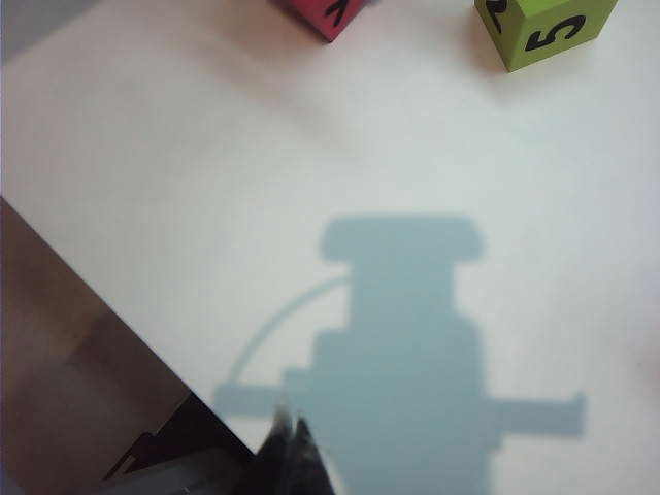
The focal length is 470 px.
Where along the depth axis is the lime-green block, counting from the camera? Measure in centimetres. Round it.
23cm
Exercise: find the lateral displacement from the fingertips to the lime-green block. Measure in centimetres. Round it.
10cm to the right
